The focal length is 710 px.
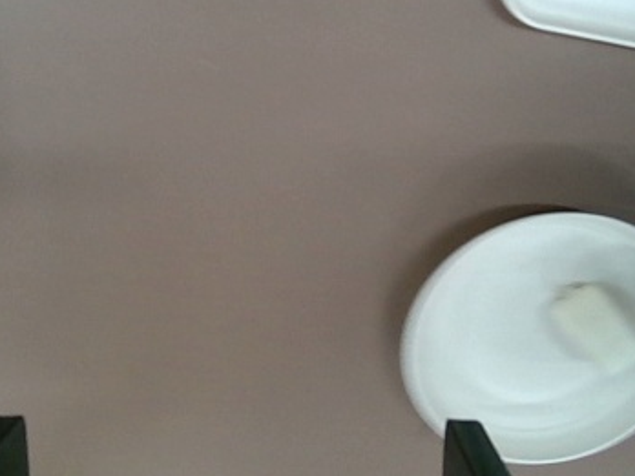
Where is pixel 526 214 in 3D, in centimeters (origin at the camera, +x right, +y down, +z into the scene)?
(14.2, -1.7, 48.9)

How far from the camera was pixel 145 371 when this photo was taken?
52.5cm

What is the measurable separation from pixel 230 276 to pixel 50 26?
8.03 inches

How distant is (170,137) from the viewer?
45.7cm

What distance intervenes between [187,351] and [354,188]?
173 millimetres

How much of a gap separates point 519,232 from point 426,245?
63 mm

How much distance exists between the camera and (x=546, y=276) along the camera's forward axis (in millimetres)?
505

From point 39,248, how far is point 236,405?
0.186 metres

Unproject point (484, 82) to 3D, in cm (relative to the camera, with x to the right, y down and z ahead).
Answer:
(10.6, -9.9, 45.2)

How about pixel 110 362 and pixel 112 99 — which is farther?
pixel 110 362

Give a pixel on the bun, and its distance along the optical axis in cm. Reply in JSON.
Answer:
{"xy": [599, 318], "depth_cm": 51.7}

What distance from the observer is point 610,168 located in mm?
479

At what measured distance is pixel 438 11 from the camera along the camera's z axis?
433 millimetres

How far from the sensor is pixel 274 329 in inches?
20.30

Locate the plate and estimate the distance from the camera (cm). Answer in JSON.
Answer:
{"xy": [489, 360], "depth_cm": 53.0}

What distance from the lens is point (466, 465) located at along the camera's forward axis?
0.133 meters

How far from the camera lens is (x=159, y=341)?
1.692 feet

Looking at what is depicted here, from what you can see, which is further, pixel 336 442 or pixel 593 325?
pixel 336 442

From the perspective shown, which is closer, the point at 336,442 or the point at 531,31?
the point at 531,31
